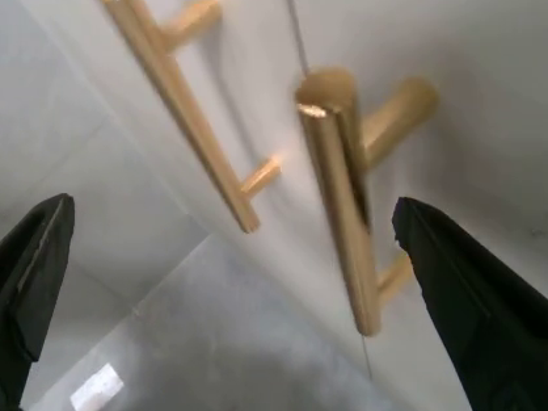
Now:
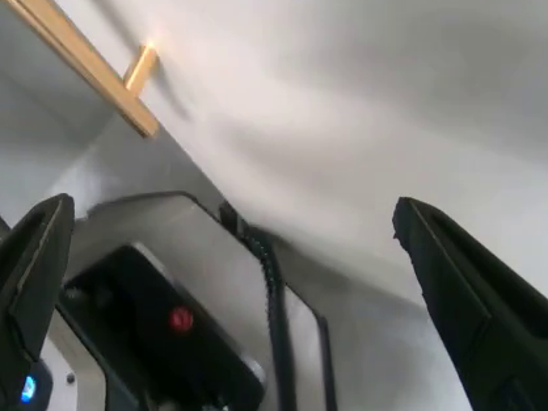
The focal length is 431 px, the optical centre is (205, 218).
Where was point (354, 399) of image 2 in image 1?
out of view
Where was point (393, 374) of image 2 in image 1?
out of view
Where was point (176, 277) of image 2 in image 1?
out of view
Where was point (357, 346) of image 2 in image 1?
out of view
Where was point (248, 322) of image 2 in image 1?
out of view
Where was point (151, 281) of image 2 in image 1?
out of view
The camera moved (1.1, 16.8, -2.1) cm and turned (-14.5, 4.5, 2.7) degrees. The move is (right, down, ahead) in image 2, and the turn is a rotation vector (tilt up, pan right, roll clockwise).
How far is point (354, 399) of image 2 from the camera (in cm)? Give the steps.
In image 1: out of view, so can't triangulate
Estimated depth ~ 68.6 cm
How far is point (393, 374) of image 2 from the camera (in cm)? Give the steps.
In image 1: out of view, so can't triangulate
Estimated depth ~ 67.3 cm
